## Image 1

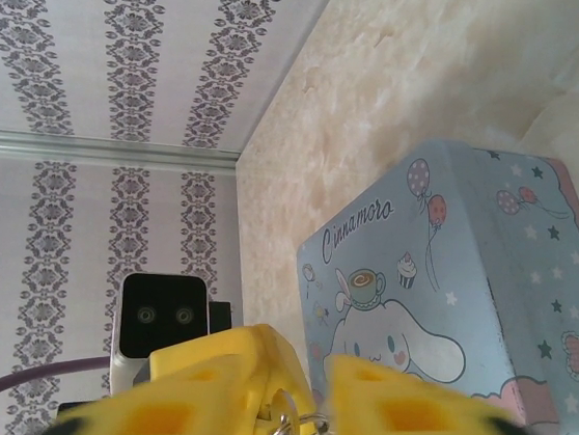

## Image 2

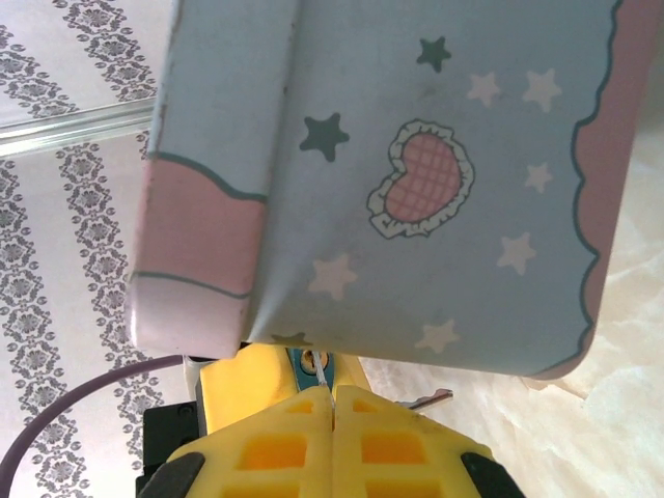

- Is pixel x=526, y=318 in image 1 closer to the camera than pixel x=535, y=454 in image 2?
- Yes.
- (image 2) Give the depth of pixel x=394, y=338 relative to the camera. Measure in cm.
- 6.7 cm.
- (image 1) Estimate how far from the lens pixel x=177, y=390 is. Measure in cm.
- 7.3 cm.
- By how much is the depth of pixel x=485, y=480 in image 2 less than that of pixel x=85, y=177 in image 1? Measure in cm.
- 72.0 cm.
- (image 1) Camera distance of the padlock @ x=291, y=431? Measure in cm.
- 11.4 cm.
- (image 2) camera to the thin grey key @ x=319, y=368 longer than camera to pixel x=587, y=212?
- Yes.
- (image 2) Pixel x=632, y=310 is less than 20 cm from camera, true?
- Yes.
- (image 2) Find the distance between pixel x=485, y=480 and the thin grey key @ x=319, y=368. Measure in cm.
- 6.1 cm.
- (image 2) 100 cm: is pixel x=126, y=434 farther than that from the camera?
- No.
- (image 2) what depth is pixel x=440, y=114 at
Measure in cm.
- 6.1 cm.
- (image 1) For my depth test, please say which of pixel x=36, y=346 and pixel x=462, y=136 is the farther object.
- Pixel x=36, y=346.
